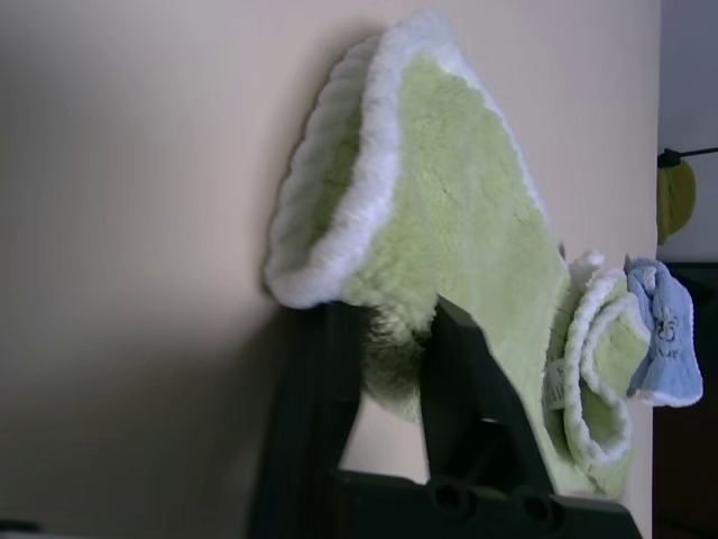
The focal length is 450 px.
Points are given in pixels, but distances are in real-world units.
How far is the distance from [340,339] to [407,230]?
3.4 cm

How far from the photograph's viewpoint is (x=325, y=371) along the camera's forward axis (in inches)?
3.36

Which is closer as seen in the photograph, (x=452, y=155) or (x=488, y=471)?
(x=488, y=471)

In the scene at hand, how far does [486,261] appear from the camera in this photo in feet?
0.53

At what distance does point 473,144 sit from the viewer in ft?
0.50

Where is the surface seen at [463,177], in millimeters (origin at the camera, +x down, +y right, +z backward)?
(-32, 36, -150)

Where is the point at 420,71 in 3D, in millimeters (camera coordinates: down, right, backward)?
(-59, 18, -130)

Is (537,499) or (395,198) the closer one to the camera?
(537,499)

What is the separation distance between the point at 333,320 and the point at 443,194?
65 millimetres

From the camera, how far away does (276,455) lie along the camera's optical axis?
0.245 ft

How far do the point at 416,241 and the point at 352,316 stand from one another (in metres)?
0.03

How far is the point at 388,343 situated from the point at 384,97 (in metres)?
0.06

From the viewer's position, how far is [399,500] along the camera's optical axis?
0.195 feet

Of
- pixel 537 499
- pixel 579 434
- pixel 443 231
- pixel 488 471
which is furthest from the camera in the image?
pixel 579 434

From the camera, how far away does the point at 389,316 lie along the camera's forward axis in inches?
4.14

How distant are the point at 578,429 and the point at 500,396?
153 mm

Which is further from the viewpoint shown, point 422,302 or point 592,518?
point 422,302

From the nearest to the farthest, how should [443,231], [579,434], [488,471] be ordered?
[488,471]
[443,231]
[579,434]

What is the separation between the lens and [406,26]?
0.13m

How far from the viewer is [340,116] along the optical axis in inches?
4.57

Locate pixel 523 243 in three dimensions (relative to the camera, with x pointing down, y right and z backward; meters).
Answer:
(-0.012, 0.067, -0.179)

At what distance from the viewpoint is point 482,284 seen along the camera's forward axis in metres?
0.16

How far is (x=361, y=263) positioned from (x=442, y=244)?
0.05 metres
